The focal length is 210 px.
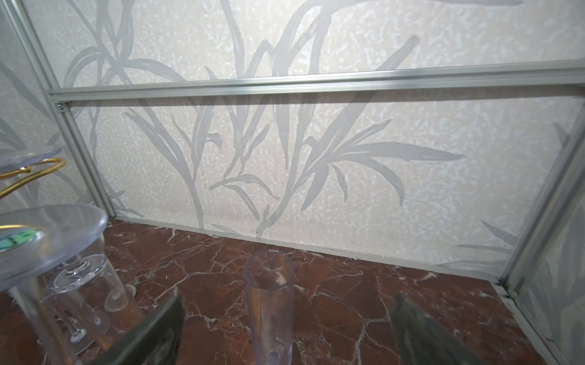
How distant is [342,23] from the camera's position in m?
0.38

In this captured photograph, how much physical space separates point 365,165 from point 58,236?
474 millimetres

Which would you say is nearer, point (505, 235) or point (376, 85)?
point (376, 85)

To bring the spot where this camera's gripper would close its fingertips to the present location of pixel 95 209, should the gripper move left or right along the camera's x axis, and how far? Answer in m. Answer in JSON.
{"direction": "left", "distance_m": 0.106}

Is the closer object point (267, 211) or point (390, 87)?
point (390, 87)

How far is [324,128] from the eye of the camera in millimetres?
459

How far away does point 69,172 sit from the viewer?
66.3 cm

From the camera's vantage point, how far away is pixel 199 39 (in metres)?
0.46

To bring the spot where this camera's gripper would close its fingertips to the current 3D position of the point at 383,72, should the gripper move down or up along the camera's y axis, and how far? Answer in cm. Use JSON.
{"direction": "up", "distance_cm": 22.9}

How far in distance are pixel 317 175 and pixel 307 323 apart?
0.29 meters

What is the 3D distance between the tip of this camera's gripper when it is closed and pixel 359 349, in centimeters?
34.9

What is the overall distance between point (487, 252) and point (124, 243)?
947 mm

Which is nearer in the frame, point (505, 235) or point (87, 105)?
point (505, 235)

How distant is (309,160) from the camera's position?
49.8 cm

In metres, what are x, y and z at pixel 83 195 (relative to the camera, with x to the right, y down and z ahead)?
(-0.688, 0.037, 0.704)

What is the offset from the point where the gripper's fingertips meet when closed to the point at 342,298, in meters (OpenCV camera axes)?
(0.121, 0.171, 0.330)

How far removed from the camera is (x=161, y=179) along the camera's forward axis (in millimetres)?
650

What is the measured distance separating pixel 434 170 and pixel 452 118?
9.9 centimetres

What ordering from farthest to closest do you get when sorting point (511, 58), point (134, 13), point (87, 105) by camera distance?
1. point (87, 105)
2. point (134, 13)
3. point (511, 58)

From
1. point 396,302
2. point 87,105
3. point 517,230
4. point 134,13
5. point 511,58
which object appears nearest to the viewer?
point 396,302

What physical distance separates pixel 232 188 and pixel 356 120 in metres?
0.37

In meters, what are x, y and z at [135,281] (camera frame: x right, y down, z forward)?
(-0.355, 0.217, 0.488)

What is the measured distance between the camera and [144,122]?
1.902ft

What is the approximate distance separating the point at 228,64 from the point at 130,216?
0.65 m

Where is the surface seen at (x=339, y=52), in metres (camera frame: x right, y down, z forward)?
(0.105, -0.237, 0.395)

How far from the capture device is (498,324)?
1.206ft

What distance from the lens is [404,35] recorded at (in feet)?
1.18
